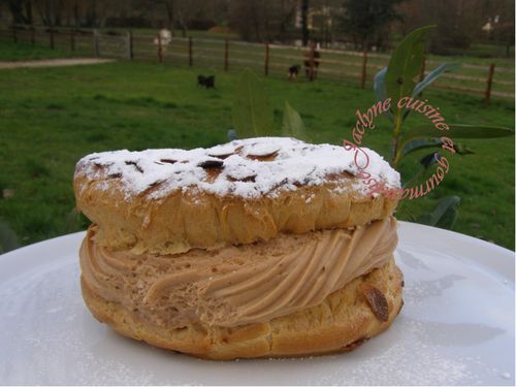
[request] Estimate how far from the lens the paris-brest pastry is. Answer in cm.
[reply] 23.8 cm.
[request] How far does the camera sit from the piped cream swirl? Answer in cm.
[reply] 23.2 cm.
[request] For this image, determine the depth of the golden baked crust seen at <273, 333>. Answer in cm.
[reply] 23.4 cm.
[request] Length of the straight line joining the toasted almond flake seen at <376, 301> and the pastry top half seen at <226, 193>? Answer in cm.
[reply] 5.5 cm.
